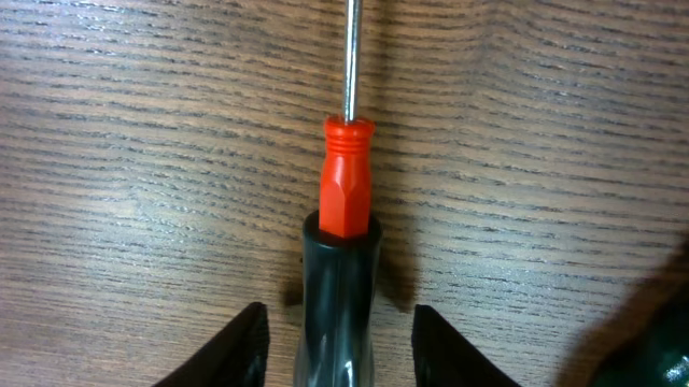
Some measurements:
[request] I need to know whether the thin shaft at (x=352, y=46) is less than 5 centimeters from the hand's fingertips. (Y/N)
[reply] N.
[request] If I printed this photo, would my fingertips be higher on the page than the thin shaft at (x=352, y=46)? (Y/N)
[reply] N.
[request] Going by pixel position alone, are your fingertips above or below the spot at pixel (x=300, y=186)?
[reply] Below.
